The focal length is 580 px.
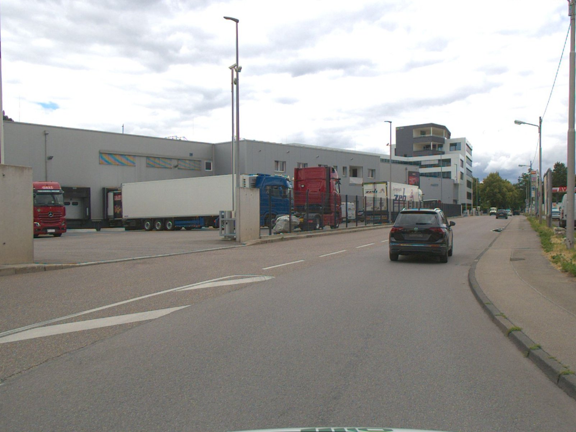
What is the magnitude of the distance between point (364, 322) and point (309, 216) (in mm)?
24058

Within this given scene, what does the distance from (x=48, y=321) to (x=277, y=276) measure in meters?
6.65

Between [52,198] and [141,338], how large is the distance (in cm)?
4022

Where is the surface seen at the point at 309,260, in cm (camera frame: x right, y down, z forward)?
(68, 130, 1794)

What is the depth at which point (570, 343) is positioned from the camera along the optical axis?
6.23 meters

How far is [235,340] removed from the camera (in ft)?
22.9

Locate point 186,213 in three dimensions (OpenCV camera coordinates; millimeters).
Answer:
(-8149, -170, 47230)

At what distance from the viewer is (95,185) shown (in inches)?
2486

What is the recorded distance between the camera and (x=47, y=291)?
1029cm

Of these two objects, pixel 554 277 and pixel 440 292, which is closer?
pixel 440 292

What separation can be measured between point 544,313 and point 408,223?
9.33m

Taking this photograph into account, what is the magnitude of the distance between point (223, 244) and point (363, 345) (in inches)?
648

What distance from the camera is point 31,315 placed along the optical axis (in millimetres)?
8134

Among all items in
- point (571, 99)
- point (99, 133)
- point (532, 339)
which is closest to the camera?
point (532, 339)

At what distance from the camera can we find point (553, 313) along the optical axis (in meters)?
7.90

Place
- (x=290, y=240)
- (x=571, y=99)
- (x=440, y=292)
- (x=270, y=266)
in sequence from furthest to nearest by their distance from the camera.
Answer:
(x=290, y=240) → (x=571, y=99) → (x=270, y=266) → (x=440, y=292)

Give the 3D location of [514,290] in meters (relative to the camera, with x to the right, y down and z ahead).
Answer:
(4.05, 1.27, 10.22)

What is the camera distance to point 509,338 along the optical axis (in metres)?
6.97

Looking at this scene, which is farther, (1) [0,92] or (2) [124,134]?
(2) [124,134]

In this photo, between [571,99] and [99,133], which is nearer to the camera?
[571,99]

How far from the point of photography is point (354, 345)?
667 cm

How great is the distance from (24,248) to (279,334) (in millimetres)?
8510

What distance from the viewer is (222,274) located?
45.0 ft
